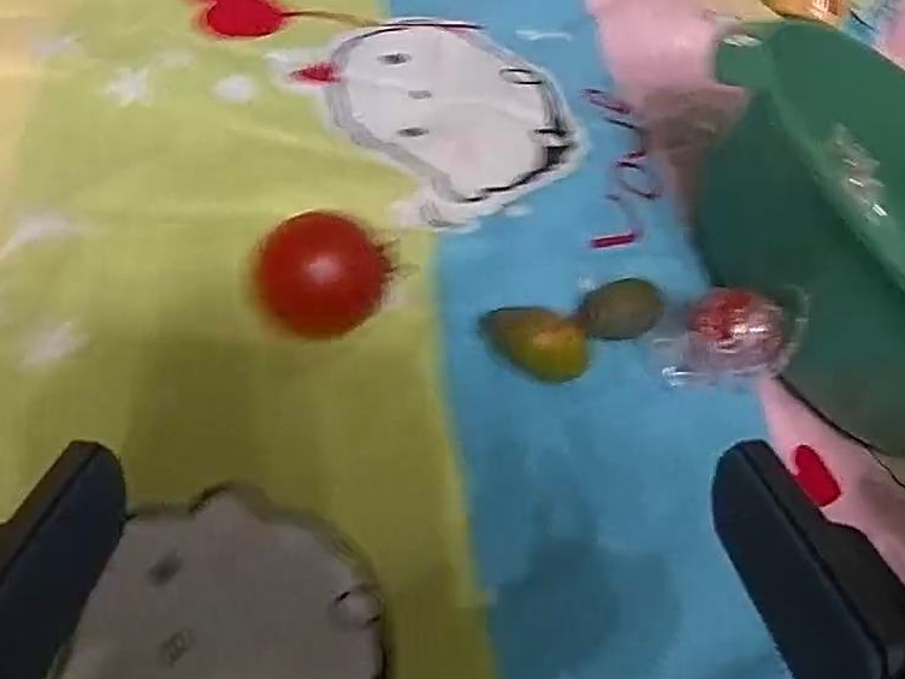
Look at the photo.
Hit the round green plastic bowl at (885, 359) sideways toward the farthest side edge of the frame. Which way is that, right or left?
left
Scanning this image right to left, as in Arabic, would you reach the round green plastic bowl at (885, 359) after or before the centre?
before
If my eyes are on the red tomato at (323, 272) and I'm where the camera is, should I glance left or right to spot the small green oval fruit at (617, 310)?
right
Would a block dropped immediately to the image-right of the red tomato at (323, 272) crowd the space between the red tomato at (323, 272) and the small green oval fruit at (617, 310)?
yes
